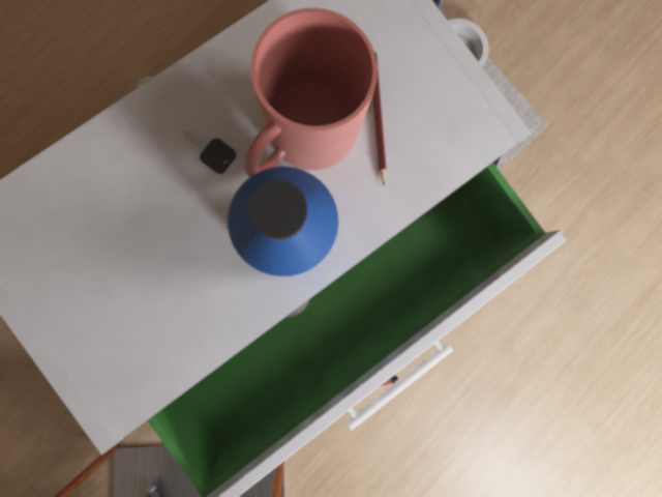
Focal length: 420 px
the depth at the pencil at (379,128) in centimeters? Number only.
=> 37.8
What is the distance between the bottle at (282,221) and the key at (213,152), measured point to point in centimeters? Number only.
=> 19.2
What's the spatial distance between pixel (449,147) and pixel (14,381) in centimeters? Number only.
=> 68.8
